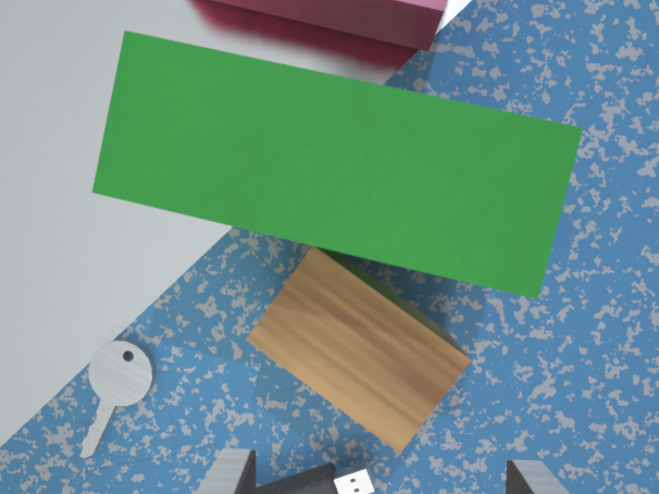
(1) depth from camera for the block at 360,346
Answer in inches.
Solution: That's 4.4 inches.
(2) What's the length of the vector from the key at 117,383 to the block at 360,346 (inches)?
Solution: Somewhere around 3.7 inches.
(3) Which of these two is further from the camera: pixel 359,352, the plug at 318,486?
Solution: Probably the plug at 318,486.
